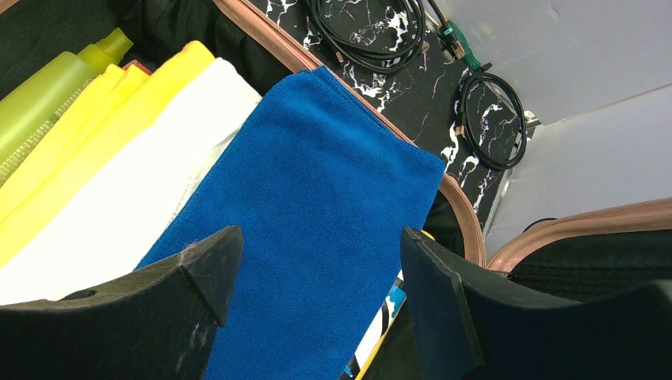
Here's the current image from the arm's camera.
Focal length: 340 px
lateral move to align with the green bottle at <33, 106>: left: 189 millimeters
sideways move to the blue cloth at <315, 180>: left: 6 millimeters
gripper advance to level with the green bottle at <33, 106>: 106 millimeters
